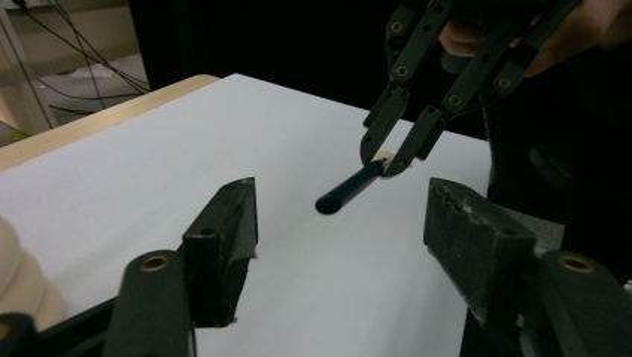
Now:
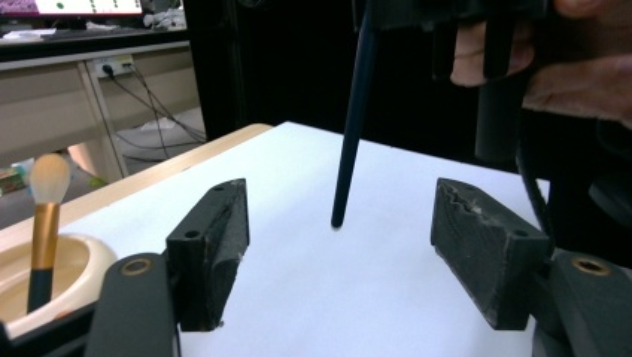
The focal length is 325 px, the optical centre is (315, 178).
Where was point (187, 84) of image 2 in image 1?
[122, 25]
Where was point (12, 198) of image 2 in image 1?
out of view
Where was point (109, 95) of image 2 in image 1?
[24, 33]
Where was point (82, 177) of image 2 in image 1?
[2, 130]
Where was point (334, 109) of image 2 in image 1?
[289, 62]
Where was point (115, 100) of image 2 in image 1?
[32, 39]
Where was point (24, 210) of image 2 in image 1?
out of view
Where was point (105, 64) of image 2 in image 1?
out of view
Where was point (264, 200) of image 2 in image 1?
[208, 159]
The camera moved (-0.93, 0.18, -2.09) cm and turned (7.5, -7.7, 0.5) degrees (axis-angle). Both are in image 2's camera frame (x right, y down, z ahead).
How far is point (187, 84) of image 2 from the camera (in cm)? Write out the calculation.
In image 1: (122, 25)
Lens distortion: small
Corrected for the turn = (122, 25) rotated by (-7.5, 7.7, -0.5) degrees = (184, 83)
Shift in x = 184 − 187 = -3 px, too small to triangulate
Depth by eye ≈ 177.6 cm
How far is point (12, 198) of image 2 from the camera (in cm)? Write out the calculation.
In image 1: out of view, so can't triangulate
Depth by eye ≈ 167.7 cm
